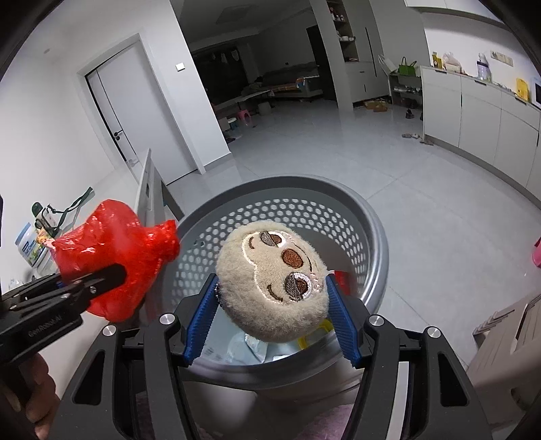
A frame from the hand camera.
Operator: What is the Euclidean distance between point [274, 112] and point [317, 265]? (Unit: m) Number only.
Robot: 4.415
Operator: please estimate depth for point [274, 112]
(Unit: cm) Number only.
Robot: 378.1
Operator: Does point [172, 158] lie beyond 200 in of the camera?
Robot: Nope
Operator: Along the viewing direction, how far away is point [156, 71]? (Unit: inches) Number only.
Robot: 57.0
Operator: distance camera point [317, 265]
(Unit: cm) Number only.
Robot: 11.9
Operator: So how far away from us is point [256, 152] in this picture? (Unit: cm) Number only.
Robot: 232.8
